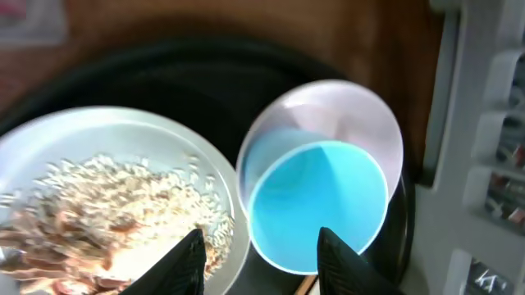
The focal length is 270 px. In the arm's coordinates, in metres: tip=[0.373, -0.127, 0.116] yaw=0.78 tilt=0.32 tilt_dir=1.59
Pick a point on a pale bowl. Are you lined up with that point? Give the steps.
Pale bowl: pixel (353, 103)
Where the gripper would land: (235, 177)
Offset right in the picture ≈ 0.080 m
Offset up in the picture ≈ 0.044 m
Picture right, in the arm's axes = (cos(yaw), sin(yaw)) = (cos(0.78), sin(0.78)) = (0.711, 0.703)
Picture up, in the arm's axes = (-sin(yaw), cos(yaw)) = (-0.703, 0.711)
Move = offset right × picture right + offset up × picture up = 0.080 × (0.711, 0.703) + 0.044 × (-0.703, 0.711) = (0.026, 0.088) m
Goal = tip + move = (0.373, -0.127) + (0.026, 0.088) = (0.399, -0.039) m
Length of the move = √(0.026² + 0.088²) = 0.092 m
Lined up (within 0.02 m)? 0.092 ≥ 0.02, so no
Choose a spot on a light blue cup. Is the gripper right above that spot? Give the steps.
Light blue cup: pixel (319, 204)
Where the gripper would land: (235, 177)
Offset right in the picture ≈ 0.059 m
Offset up in the picture ≈ -0.026 m
Picture right, in the arm's axes = (cos(yaw), sin(yaw)) = (cos(0.78), sin(0.78)) = (0.711, 0.703)
Picture up, in the arm's axes = (-sin(yaw), cos(yaw)) = (-0.703, 0.711)
Move = offset right × picture right + offset up × picture up = 0.059 × (0.711, 0.703) + (-0.026) × (-0.703, 0.711) = (0.060, 0.023) m
Goal = tip + move = (0.373, -0.127) + (0.060, 0.023) = (0.433, -0.104) m
Length of the move = √(0.060² + 0.023²) = 0.064 m
Lined up (within 0.02 m)? 0.064 ≥ 0.02, so no
